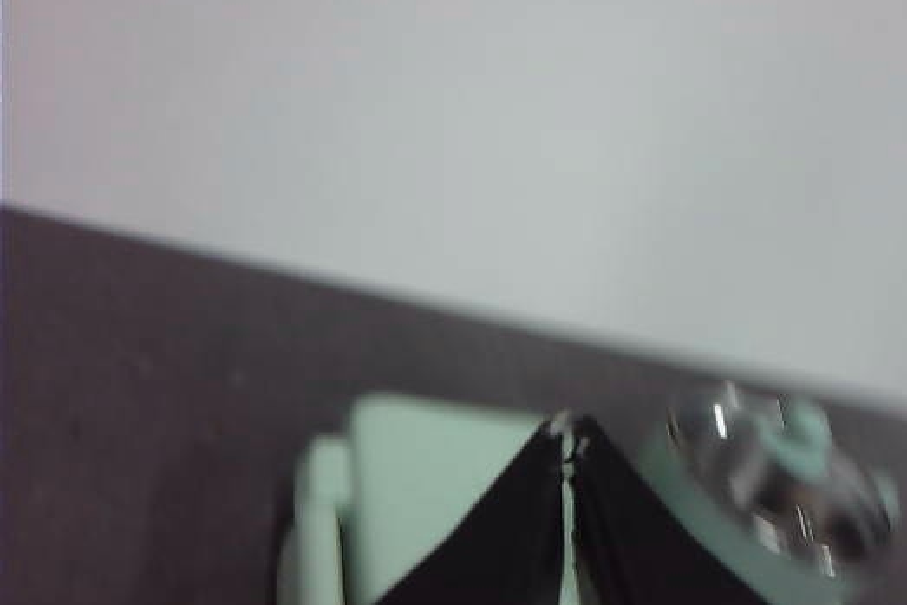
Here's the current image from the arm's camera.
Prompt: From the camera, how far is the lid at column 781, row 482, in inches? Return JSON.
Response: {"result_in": 19.7}

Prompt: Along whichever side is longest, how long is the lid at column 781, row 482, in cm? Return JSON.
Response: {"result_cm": 14.2}

